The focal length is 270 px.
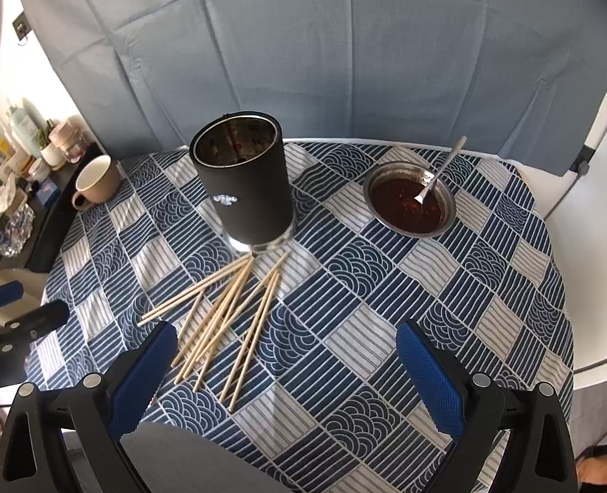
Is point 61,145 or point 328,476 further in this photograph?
point 61,145

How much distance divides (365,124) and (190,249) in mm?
375

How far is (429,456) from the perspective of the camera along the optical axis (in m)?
0.233

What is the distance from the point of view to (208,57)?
0.341m

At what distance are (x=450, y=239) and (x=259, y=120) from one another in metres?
0.325

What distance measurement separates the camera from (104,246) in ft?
1.342

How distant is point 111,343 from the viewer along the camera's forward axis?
1.047ft

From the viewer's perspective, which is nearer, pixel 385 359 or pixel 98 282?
pixel 385 359

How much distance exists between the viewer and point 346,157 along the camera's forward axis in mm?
475

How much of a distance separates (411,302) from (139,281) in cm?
40.3

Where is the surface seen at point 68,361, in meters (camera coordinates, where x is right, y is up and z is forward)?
(-0.391, -0.197, 0.296)

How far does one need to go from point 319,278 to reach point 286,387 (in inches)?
5.93

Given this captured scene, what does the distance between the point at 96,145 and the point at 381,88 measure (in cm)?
65.0

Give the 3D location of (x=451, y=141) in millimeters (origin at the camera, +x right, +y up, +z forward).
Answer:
(299, 208, 456)

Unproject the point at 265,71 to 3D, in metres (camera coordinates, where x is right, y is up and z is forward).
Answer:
(-0.057, 0.282, 0.371)

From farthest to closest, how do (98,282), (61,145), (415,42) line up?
(61,145)
(98,282)
(415,42)

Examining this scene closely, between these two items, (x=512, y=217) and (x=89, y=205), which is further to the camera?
(x=89, y=205)

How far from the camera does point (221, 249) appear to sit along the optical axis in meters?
0.395

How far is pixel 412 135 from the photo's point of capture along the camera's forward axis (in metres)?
0.464

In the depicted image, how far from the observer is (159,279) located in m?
0.375

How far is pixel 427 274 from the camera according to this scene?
35.5cm

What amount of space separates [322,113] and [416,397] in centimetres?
46.4

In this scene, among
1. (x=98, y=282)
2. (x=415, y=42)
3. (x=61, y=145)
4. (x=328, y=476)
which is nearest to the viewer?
(x=328, y=476)
